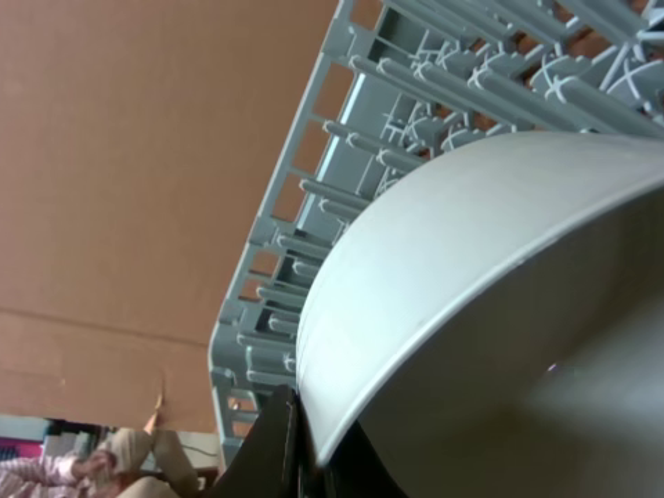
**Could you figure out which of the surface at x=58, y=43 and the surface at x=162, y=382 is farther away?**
the surface at x=162, y=382

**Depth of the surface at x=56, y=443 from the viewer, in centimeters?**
about 180.9 cm

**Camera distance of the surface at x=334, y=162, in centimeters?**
about 42.3 cm

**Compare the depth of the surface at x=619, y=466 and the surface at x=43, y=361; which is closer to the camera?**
the surface at x=619, y=466

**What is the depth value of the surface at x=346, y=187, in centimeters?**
about 42.8 cm

